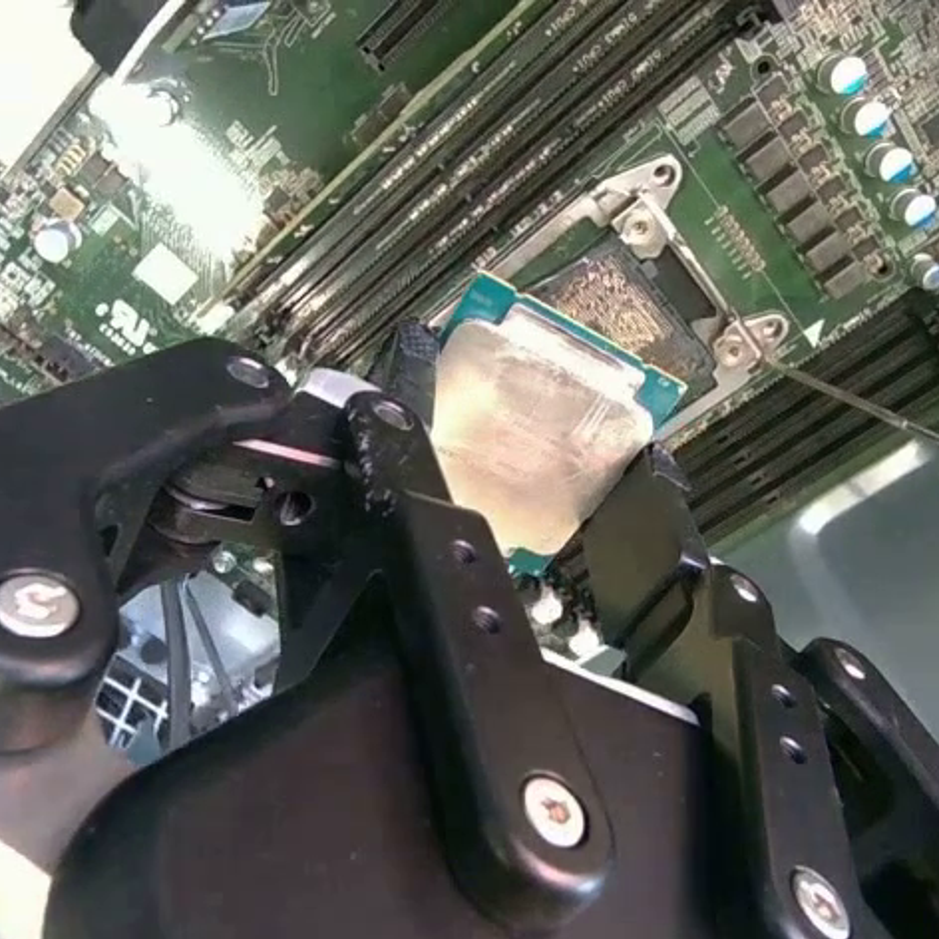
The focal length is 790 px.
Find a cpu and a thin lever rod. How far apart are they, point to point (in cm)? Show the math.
Cpu: at (538, 426), depth ~ 14.3 cm
Thin lever rod: at (856, 398), depth ~ 23.2 cm
Difference across the image ~ 10.2 cm
Depth difference = 23.2 - 14.3 = 8.9 cm
Total distance = sqrt(difference across the image**2 + depth difference**2) = sqrt(10.2**2 + 8.9**2) = 13.5 cm
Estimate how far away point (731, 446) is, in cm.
24.4
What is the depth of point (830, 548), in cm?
24.5
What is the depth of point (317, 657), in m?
0.095
